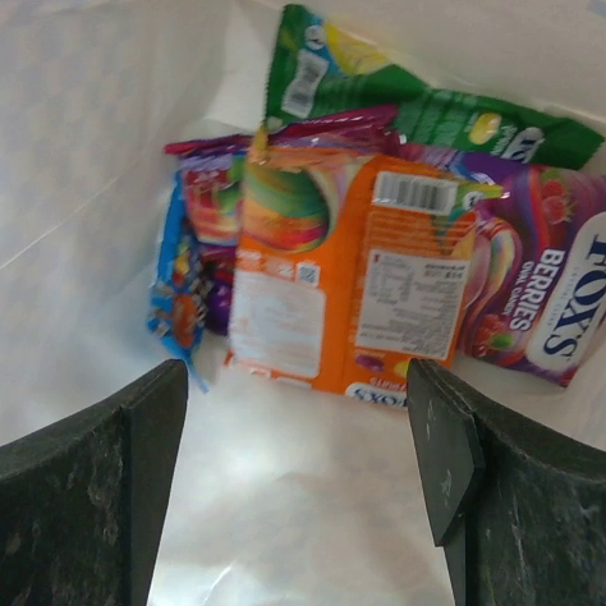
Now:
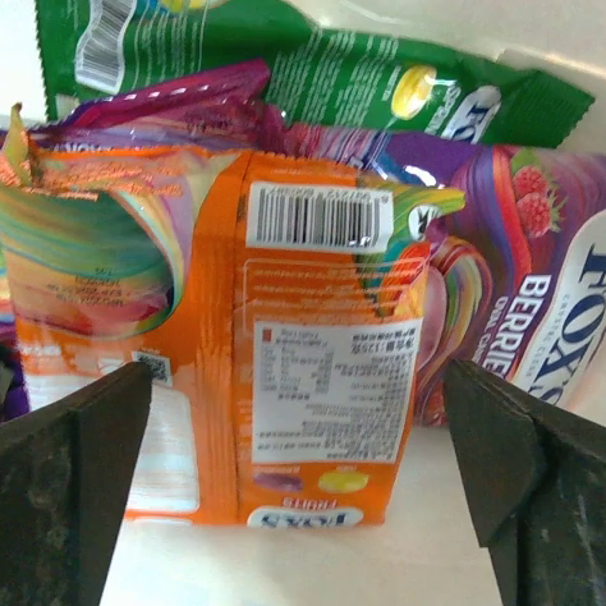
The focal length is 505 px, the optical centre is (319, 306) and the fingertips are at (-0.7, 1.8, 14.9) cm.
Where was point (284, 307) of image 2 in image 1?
[388, 241]
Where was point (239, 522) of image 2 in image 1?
[340, 392]
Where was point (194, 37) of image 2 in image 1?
[356, 90]
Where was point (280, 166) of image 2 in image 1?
[396, 164]
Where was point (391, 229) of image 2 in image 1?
[453, 202]
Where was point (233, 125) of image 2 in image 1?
[371, 141]
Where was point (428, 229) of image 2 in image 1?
[478, 207]
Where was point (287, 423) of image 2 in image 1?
[380, 320]
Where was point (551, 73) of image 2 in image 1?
[578, 121]
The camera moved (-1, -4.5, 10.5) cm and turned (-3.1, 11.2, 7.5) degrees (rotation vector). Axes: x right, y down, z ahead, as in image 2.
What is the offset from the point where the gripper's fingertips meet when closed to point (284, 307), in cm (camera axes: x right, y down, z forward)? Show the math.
In image 1: (388, 241)
Lens distortion: small
Without the rotation = (388, 241) rotated by (3.1, -11.2, -7.5) degrees = (278, 211)
Shift in y = 211 - 307 = -96 px
Pixels from centre = 211 - 306 = -95 px
Depth = (focal length * move down - pixels from centre * move ahead) / shift = (505 * (-4.5) - (-95) * 10.5) / (-96) = (-2272.5 - (-997.5)) / (-96) = -1275 / (-96) = 13.3 cm
Right of the camera = (x - centre x) * depth / focal length = (284 - 319) * 13.3 / 505 = -0.9 cm
Down from the camera = (y - centre y) * depth / focal length = (307 - 306) * 13.3 / 505 = 0.0 cm
Offset = (right, down, depth) - fingertips = (-0.9, 0.0, 13.3) - (-0.7, 1.8, 14.9) = (-0.2, -1.8, -1.6) cm
Between the fingers? no
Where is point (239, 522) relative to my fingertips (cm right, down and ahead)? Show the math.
In image 1: (340, 392)
Lens distortion: small
Without the rotation = (340, 392) rotated by (3.1, -11.2, -7.5) degrees = (250, 368)
Shift in y = 368 - 522 = -154 px
Pixels from centre = 368 - 306 = 62 px
Depth = (focal length * move down - pixels from centre * move ahead) / shift = (505 * (-4.5) - 62 * 10.5) / (-154) = (-2272.5 - 651) / (-154) = -2923.5 / (-154) = 19.0 cm
Right of the camera = (x - centre x) * depth / focal length = (239 - 319) * 19.0 / 505 = -3.0 cm
Down from the camera = (y - centre y) * depth / focal length = (522 - 306) * 19.0 / 505 = 8.1 cm
Offset = (right, down, depth) - fingertips = (-3.0, 8.1, 19.0) - (-0.7, 1.8, 14.9) = (-2.3, 6.3, 4.1) cm
Between the fingers? no
